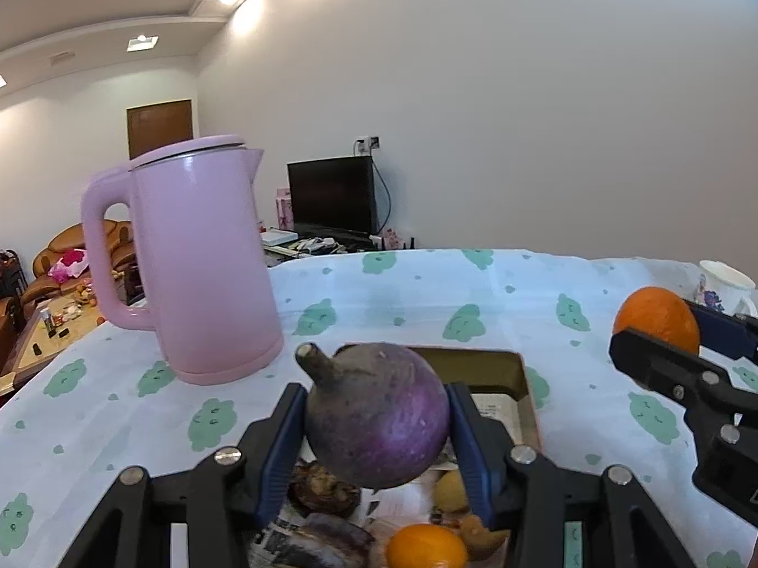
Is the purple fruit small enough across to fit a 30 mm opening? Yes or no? no
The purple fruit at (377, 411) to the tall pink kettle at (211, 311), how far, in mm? 244 mm
